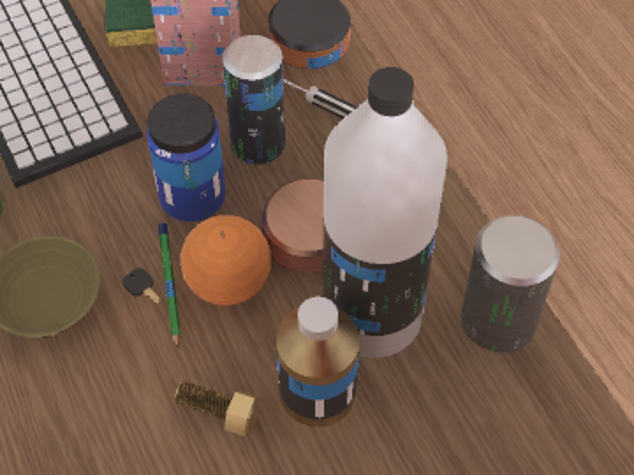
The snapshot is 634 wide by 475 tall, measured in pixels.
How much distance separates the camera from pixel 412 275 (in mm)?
881

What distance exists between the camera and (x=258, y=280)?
38.28 inches

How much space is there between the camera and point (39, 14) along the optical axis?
1.174 metres

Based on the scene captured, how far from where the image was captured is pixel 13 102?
111.1 cm

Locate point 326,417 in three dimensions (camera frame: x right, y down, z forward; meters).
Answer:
(0.008, 0.146, 0.935)

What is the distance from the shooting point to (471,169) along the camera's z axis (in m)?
1.926

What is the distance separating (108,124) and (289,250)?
0.239 meters

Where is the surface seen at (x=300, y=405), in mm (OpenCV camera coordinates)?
(-13, 134, 920)

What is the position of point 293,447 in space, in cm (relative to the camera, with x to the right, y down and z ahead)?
(-1.9, 17.0, 93.9)

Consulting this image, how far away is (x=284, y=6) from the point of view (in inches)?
45.55

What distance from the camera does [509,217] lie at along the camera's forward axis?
91.3 centimetres

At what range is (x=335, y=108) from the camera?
1111mm

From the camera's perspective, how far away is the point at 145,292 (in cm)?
101.3

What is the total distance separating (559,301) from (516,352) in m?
0.831
